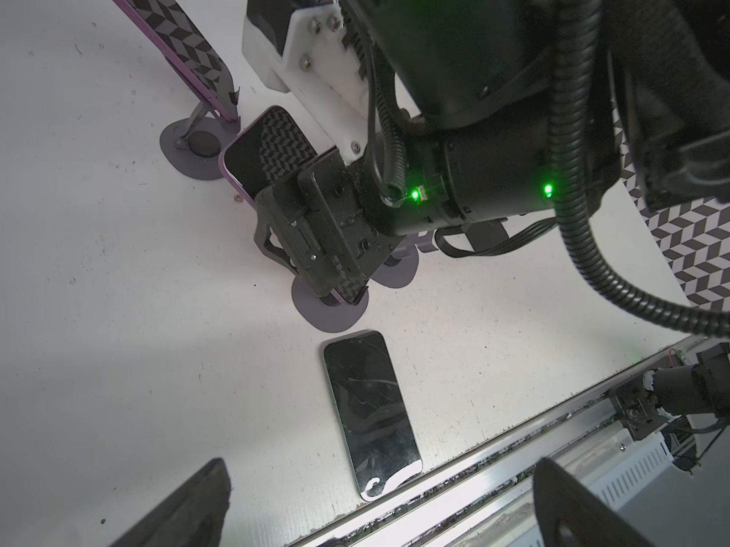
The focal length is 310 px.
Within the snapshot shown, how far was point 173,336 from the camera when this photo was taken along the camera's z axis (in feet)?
0.925

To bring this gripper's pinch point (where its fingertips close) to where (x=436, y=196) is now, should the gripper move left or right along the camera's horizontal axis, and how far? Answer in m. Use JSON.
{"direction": "right", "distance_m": 0.032}

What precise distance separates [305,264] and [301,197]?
3.5cm

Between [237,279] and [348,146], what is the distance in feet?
0.670

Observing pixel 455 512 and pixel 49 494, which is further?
pixel 455 512

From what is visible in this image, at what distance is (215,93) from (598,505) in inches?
14.65

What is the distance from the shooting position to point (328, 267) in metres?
0.188

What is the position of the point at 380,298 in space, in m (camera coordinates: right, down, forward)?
(0.020, 0.030, 0.367)

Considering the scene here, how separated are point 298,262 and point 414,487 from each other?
0.253 m

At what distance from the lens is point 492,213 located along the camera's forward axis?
132 millimetres

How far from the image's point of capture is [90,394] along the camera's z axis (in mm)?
247

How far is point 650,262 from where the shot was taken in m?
0.596

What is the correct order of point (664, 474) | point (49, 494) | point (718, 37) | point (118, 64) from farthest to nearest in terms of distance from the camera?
1. point (664, 474)
2. point (118, 64)
3. point (49, 494)
4. point (718, 37)

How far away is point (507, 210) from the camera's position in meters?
0.127

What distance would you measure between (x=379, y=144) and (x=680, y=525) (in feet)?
1.978

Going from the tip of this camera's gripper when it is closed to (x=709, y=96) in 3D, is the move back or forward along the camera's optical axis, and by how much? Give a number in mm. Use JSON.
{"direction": "back", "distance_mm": 17}

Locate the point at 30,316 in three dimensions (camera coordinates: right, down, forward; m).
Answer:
(-0.277, 0.034, 0.256)

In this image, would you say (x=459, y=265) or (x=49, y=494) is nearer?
(x=49, y=494)

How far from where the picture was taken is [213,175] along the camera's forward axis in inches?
14.07

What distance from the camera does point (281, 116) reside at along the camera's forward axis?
0.240m

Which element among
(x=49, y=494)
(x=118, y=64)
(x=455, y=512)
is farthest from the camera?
(x=118, y=64)

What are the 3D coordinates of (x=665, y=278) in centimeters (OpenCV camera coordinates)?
(58.8, 0.8, 59.3)

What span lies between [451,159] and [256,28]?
4.95 inches

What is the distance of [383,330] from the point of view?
352mm

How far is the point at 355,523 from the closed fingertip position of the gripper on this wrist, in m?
0.236

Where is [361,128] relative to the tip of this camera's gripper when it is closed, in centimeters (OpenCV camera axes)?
(-0.3, -13.2, 8.5)

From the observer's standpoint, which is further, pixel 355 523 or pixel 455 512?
pixel 455 512
